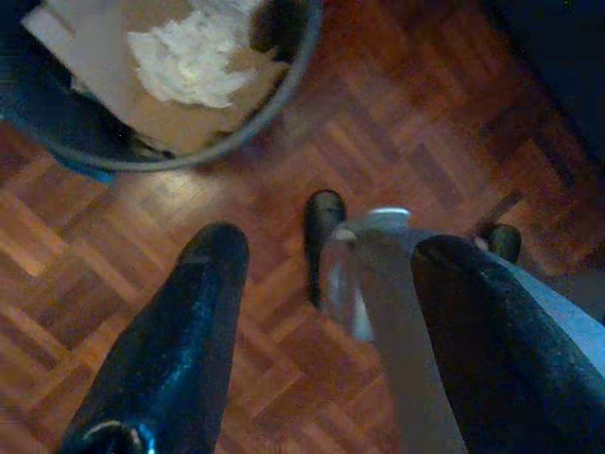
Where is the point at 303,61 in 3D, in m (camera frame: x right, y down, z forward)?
(-0.001, -0.162, 0.366)

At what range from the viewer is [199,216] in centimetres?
61.6

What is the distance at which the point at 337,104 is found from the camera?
613mm

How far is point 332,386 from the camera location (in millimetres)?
665

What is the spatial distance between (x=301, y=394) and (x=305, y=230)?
0.288 metres

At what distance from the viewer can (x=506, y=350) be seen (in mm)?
62

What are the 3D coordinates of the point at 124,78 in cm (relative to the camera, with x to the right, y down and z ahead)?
(-19.7, -16.6, 41.4)

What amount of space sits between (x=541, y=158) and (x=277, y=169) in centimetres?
45.1

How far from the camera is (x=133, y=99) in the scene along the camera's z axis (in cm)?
42.2

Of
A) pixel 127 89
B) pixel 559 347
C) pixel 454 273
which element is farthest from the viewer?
pixel 127 89

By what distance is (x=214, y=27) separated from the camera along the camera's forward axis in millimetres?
419

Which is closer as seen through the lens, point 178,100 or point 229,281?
point 229,281

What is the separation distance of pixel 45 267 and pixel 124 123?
319 mm

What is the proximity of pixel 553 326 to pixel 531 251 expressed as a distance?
2.338 feet

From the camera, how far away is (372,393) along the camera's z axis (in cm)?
67.4

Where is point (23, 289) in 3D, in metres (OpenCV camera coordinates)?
(-0.448, 0.095, 0.605)

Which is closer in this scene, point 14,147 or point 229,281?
point 229,281

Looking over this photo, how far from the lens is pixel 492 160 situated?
64.4 centimetres

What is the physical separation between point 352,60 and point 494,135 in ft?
0.889

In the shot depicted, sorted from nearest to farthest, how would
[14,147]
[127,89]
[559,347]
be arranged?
[559,347] < [127,89] < [14,147]

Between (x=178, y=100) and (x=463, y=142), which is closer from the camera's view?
(x=178, y=100)

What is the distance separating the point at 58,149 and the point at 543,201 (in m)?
0.715

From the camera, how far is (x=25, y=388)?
0.634 m
